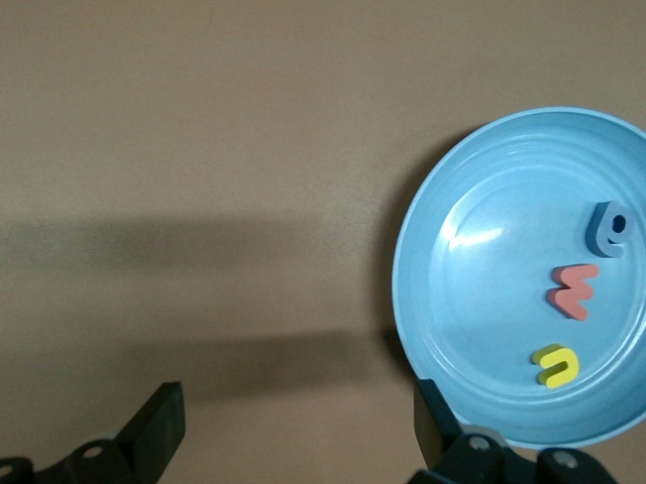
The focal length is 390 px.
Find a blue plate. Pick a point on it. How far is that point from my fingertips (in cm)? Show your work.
Where the fingertips would meet: pixel (299, 385), depth: about 16.4 cm
Blue plate: pixel (415, 261), depth: about 22.4 cm
Ahead = object depth - fingertip depth = 22.4 - 16.4 = 6.0 cm
Right of the fingertips: about 6.2 cm
Down from the fingertips: about -4.9 cm
Total distance = sqrt(ahead^2 + right^2 + down^2) = sqrt(6.0^2 + 6.2^2 + (-4.9)^2) = 9.9 cm
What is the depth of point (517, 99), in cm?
24.2
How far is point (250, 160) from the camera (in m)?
0.227
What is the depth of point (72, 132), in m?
0.216
